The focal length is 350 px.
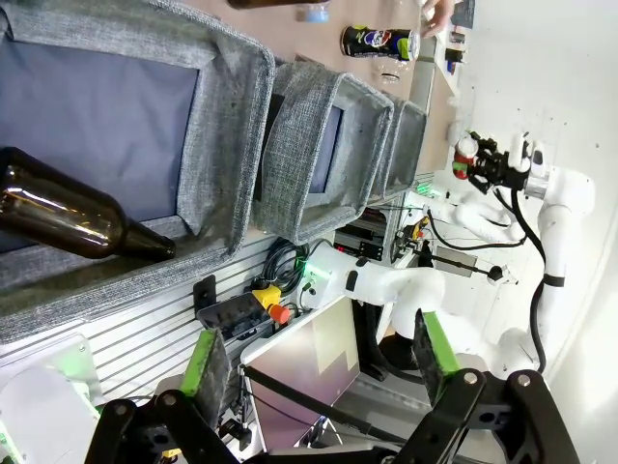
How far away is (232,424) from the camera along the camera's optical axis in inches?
29.79

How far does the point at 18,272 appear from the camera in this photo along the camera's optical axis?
211mm

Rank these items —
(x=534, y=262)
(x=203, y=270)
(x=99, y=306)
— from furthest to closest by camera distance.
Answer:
(x=534, y=262) → (x=203, y=270) → (x=99, y=306)

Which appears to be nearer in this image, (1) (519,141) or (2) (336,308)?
(1) (519,141)

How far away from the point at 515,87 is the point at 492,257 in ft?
5.88

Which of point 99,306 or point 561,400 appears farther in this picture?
point 561,400

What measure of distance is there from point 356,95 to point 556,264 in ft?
1.76

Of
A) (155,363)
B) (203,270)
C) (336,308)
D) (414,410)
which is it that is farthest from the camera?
(414,410)

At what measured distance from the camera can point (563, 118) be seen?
267.3 centimetres

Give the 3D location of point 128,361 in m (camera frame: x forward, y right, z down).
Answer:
(0.518, -0.308, 0.211)

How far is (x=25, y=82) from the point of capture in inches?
6.83

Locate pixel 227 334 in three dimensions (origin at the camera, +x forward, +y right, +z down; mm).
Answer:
(582, -142, 170)

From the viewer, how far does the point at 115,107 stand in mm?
253

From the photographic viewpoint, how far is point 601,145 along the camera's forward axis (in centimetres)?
249.6

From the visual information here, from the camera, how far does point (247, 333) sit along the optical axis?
66.6cm

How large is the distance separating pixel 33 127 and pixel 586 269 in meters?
4.12

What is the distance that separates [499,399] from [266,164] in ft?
1.17

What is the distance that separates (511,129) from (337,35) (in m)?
3.29

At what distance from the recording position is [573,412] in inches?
101.59

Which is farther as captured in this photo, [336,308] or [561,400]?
[561,400]

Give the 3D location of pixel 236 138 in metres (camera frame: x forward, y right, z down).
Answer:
(0.354, -0.077, -0.104)

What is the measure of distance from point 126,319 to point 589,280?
4.05 meters

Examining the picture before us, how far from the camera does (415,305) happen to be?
2.803ft
